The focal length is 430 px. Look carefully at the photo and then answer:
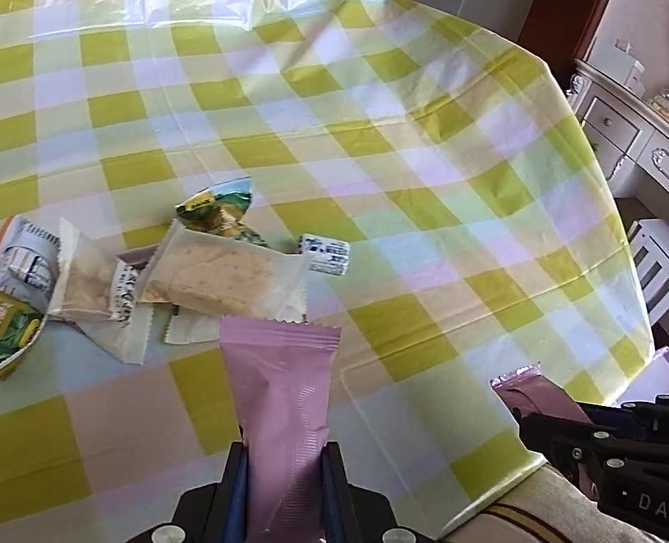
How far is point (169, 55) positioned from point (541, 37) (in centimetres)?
152.8

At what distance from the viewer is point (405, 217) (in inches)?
14.44

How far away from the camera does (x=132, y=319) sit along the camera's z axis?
20.8 centimetres

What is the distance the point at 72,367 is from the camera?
187mm

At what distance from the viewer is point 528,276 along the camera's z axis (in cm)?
36.3

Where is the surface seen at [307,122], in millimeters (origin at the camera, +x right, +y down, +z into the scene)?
(-25, -160, 438)

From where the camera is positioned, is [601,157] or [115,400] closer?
[115,400]

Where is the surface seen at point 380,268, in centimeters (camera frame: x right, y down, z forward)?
(3.2, -0.2, 30.6)

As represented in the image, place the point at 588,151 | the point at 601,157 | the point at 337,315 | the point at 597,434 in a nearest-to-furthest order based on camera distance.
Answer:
the point at 597,434 < the point at 337,315 < the point at 588,151 < the point at 601,157

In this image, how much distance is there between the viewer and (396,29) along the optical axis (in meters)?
0.537

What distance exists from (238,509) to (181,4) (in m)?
0.573

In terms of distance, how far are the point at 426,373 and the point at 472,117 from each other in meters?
0.335

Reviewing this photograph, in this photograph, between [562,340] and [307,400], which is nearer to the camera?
[307,400]

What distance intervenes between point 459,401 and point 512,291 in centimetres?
13.5

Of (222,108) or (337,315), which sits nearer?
(337,315)

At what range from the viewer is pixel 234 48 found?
0.484 meters

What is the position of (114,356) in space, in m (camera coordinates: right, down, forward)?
(-0.114, 0.041, 0.199)

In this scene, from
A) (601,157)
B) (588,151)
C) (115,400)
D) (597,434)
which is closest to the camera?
(597,434)

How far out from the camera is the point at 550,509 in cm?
18.5

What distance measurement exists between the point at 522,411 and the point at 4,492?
9.88 inches

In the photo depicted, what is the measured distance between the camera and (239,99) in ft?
1.439

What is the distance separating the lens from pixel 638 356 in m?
0.343

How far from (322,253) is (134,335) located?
0.128 metres
